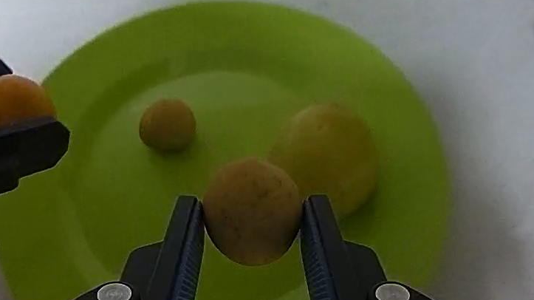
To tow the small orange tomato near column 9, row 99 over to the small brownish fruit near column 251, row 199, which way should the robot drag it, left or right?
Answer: right
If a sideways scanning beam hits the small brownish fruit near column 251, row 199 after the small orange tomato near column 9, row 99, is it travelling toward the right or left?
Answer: right
